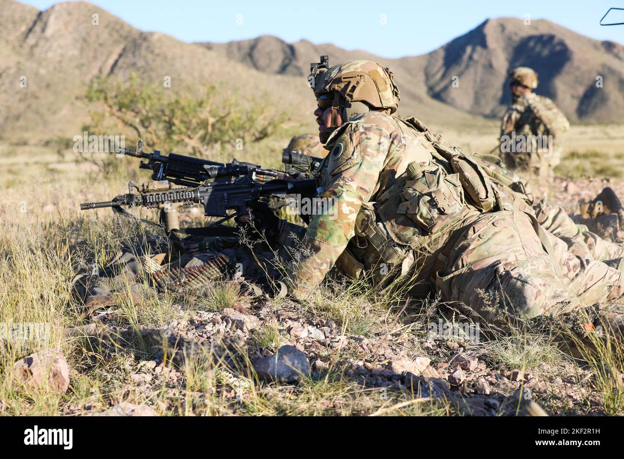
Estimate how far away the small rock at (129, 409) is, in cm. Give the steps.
Opposite edges: (93, 413), (157, 413)
Real size ≈ 30.3 cm
Size in pixels = 157 - 93 = 64 px
Focal length ≈ 490 px
Depth = focal length * real size / size in pixels = 490 * 30.3 / 64 = 232.0 cm
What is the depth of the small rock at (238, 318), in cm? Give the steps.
Opposite edges: (222, 313), (259, 326)
Real size ≈ 25.2 cm
Size in pixels = sqrt((259 - 222)^2 + (326 - 313)^2) = 39 px
Depth = focal length * real size / size in pixels = 490 * 25.2 / 39 = 316.6 cm
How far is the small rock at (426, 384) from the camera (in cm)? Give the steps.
Opposite edges: (402, 382), (449, 391)
Real size ≈ 25.4 cm
Size in pixels = sqrt((449 - 402)^2 + (391 - 382)^2) = 48 px
Depth = focal length * real size / size in pixels = 490 * 25.4 / 48 = 259.3 cm
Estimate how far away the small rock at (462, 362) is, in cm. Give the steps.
Opposite edges: (453, 358), (477, 366)
Real size ≈ 15.4 cm
Size in pixels = sqrt((477 - 453)^2 + (366 - 358)^2) = 25 px
Depth = focal length * real size / size in pixels = 490 * 15.4 / 25 = 301.8 cm
